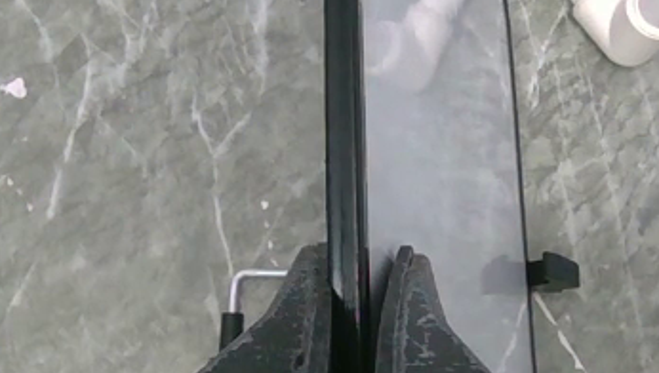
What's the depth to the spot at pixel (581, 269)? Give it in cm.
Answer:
43.3
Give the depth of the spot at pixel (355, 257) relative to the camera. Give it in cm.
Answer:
12.1
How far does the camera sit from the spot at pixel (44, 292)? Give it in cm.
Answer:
40.0
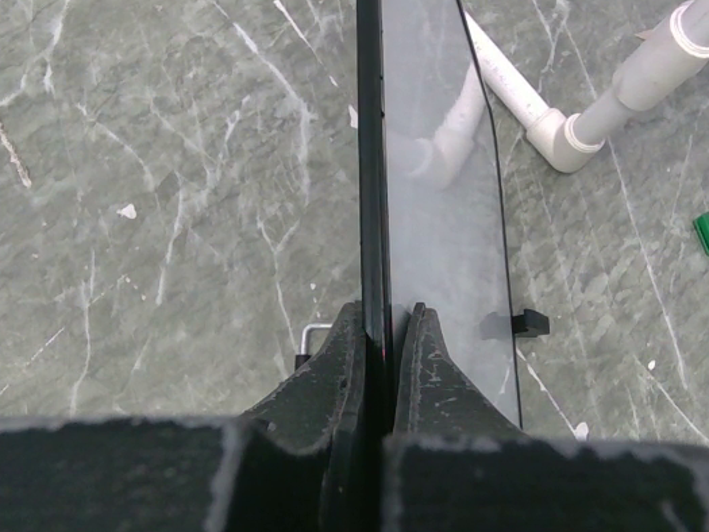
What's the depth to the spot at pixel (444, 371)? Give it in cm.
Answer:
9.7
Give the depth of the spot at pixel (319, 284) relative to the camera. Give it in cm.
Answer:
41.9
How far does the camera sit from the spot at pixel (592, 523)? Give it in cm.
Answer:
3.1
